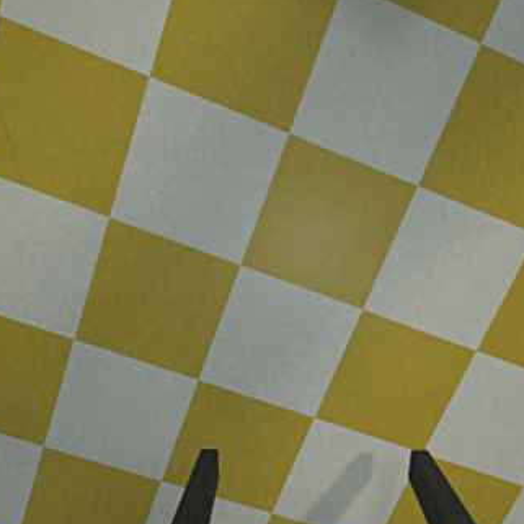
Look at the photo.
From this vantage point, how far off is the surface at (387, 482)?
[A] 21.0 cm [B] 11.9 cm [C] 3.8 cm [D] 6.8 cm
B
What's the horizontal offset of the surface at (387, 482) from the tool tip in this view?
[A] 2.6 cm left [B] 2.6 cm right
B
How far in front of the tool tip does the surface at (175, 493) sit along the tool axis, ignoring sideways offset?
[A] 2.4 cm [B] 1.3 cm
B
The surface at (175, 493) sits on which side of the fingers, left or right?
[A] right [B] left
B
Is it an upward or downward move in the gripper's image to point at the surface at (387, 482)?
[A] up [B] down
B
